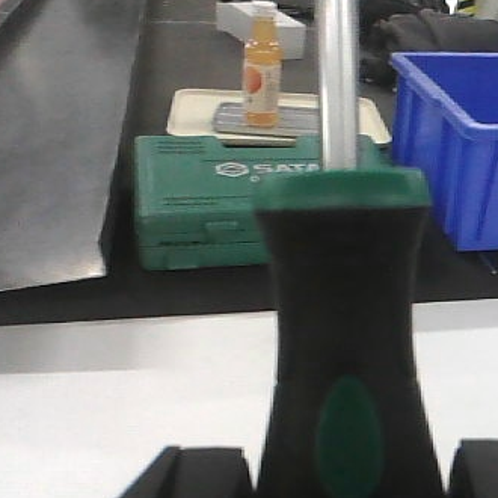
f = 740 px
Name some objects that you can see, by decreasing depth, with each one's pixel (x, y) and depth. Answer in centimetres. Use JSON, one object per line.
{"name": "white box", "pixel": [234, 18], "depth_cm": 182.3}
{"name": "beige tray", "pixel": [192, 110], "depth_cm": 133.1}
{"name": "orange juice bottle", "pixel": [263, 52], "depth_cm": 124.3}
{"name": "green toolbox", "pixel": [193, 196], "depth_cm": 87.9}

